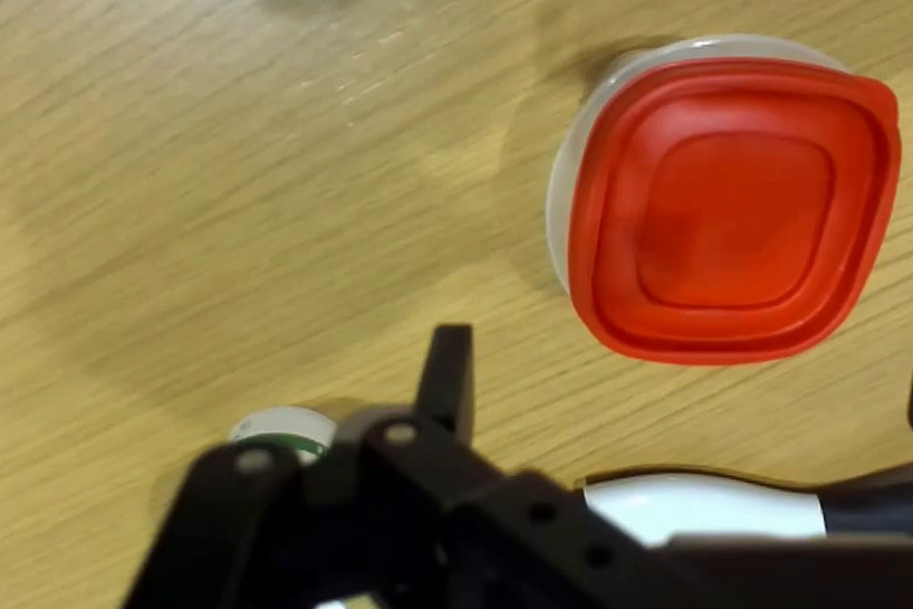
Q1. Hey, how wide's the red lid at pixel (740, 162)?
[A] 2.7 inches
[B] 0.9 inches
[C] 4.5 inches
[D] 1.6 inches
A1. C

Q2. Checking: how far is the red lid at pixel (740, 162) from my camera right now?
[A] 5.9 inches
[B] 11.5 inches
[C] 22.5 inches
[D] 3.0 inches
A2. B

